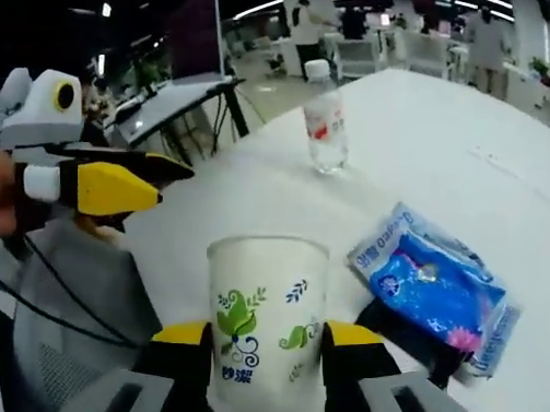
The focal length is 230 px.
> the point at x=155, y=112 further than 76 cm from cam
no
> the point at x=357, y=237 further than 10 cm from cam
yes
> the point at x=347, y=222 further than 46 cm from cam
no
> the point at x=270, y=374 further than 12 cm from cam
no
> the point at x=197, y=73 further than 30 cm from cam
yes
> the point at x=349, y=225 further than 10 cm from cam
yes
